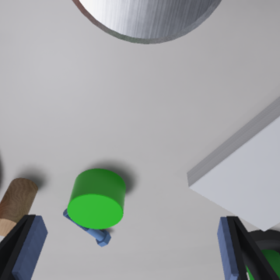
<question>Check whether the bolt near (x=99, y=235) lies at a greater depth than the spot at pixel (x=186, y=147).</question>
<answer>yes</answer>
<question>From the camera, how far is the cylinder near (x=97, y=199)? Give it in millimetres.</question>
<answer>around 309mm</answer>
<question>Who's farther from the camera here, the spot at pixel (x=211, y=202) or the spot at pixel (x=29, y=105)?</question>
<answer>the spot at pixel (x=211, y=202)</answer>
